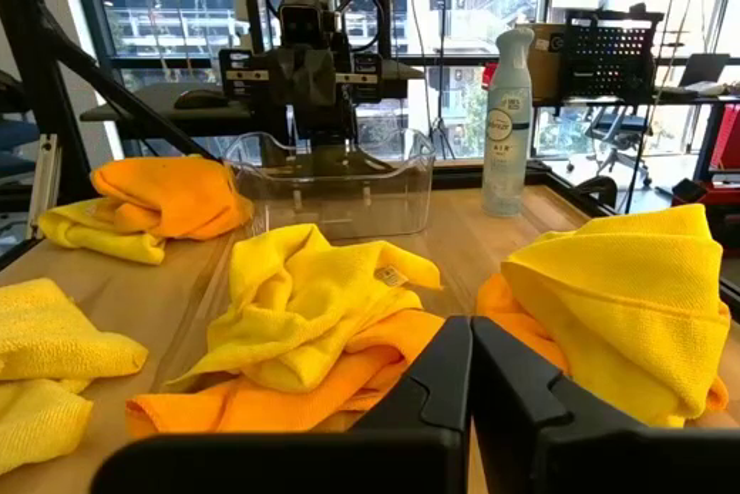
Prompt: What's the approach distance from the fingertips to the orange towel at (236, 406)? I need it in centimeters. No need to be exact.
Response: 15cm.

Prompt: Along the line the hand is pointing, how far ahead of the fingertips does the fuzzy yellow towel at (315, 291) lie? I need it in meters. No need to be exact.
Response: 0.23m.

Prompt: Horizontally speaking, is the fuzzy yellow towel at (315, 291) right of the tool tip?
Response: Nope.

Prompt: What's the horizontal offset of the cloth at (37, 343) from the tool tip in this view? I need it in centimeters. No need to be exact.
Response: Left: 28cm.

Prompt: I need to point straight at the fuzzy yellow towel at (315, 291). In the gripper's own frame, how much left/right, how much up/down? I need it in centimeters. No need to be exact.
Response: Left: 10cm; down: 9cm.

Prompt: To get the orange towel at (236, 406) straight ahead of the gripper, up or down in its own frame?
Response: Down.

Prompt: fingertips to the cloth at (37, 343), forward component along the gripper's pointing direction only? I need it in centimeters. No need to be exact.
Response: 17cm.

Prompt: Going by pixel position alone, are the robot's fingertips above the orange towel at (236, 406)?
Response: Yep.

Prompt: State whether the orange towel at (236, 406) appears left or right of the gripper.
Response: Left.

